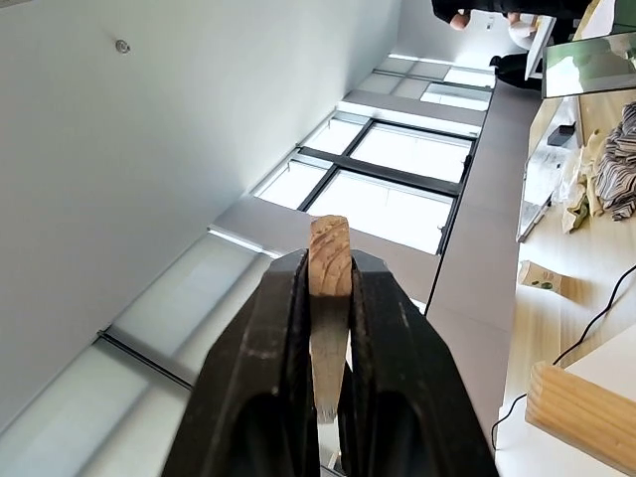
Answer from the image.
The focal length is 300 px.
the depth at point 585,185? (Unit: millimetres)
I'd estimate 720 millimetres.
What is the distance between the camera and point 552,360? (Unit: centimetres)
Looks like 64.1 centimetres.
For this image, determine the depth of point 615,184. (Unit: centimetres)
It's 55.6 centimetres away.
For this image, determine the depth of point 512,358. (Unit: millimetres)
Approximately 829 millimetres.
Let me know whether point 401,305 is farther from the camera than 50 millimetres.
yes
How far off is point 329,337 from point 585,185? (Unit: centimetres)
My estimate is 90.3 centimetres.
